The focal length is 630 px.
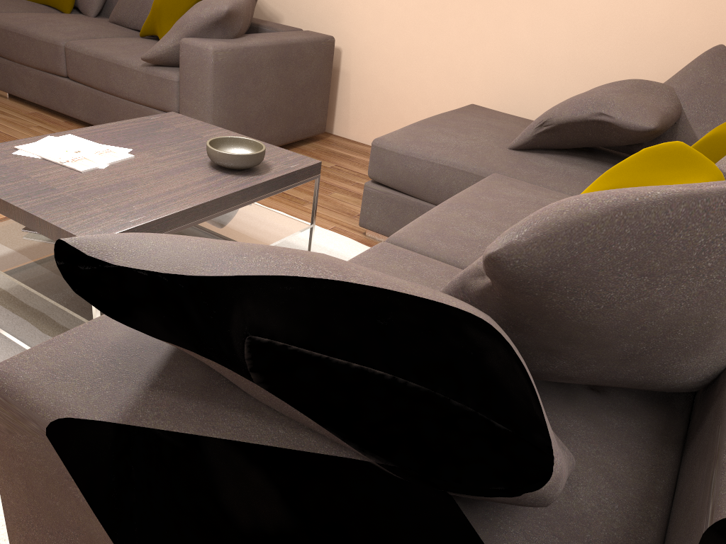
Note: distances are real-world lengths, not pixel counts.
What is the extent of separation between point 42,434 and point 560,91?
3775 millimetres

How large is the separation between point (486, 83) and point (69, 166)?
2.88 metres

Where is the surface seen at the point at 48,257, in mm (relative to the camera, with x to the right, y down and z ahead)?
(-1094, -51, 2188)

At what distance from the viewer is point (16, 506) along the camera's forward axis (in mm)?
1011

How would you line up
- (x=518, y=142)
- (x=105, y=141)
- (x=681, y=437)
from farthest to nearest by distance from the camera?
(x=518, y=142) → (x=105, y=141) → (x=681, y=437)

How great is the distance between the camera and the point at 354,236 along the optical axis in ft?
10.9

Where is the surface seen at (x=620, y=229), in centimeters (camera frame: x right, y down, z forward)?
(37, -6, 90)

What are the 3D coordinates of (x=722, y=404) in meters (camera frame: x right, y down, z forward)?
(0.65, 0.24, 1.14)

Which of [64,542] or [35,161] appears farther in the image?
[35,161]

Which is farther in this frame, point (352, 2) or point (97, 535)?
point (352, 2)

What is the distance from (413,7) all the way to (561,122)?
6.26ft

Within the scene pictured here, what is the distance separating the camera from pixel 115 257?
880mm

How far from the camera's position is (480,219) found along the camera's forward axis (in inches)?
87.3

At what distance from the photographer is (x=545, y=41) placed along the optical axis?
3909 mm

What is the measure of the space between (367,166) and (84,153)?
2.35 metres

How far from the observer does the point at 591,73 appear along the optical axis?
3832mm

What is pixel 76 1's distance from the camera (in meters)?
5.09

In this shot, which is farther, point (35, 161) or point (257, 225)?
point (257, 225)

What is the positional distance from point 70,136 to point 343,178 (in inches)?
76.7

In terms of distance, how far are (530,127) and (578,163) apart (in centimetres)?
29

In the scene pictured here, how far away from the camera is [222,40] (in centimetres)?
367

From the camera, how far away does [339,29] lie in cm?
462

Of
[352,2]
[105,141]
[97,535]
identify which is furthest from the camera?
[352,2]
